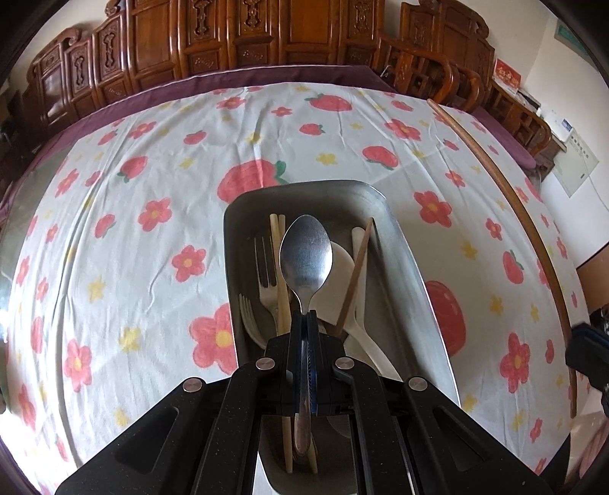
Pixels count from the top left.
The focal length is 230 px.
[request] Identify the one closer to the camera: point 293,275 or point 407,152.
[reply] Point 293,275.
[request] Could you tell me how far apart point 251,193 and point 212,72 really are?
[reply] Around 99.7 cm.
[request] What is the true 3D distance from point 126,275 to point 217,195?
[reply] Around 12.7 cm.
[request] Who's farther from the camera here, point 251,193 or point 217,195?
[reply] Point 217,195.
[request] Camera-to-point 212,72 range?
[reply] Around 70.9 cm.
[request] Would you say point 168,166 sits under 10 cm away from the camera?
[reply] No.
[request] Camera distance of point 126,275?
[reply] Around 17.9 cm.
